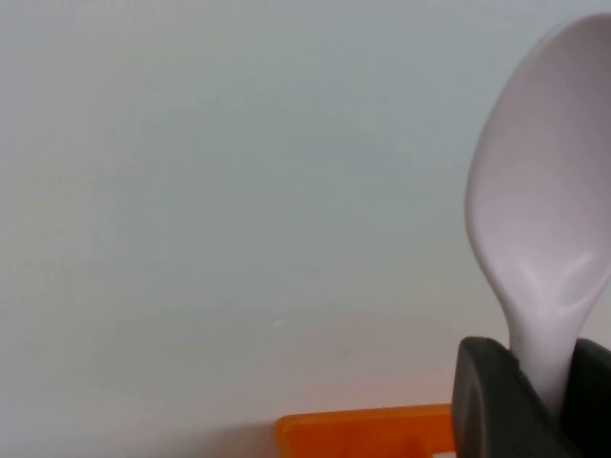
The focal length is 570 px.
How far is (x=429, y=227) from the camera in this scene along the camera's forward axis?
28.8cm

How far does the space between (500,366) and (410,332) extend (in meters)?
0.217

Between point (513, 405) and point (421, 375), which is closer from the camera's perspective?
point (513, 405)

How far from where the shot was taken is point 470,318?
1.032ft

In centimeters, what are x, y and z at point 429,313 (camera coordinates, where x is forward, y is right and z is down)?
(30.4, 6.7, 4.1)

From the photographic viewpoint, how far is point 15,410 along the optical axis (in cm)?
25.3

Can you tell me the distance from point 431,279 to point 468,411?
0.201 m

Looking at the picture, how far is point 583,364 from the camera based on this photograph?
0.101 metres

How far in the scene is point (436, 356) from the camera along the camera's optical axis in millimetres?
316

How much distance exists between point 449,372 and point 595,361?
23.6 centimetres

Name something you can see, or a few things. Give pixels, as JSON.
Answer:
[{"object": "spoon", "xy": [540, 248]}]

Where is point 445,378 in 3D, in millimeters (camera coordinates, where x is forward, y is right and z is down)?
(327, 81, 80)

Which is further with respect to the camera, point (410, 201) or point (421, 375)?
point (421, 375)

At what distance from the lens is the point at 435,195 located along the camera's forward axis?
0.285m

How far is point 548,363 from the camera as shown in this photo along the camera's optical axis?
0.354 feet

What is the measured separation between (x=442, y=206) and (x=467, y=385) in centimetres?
19.6

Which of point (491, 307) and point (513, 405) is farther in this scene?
point (491, 307)

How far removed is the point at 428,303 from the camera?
30.2 centimetres
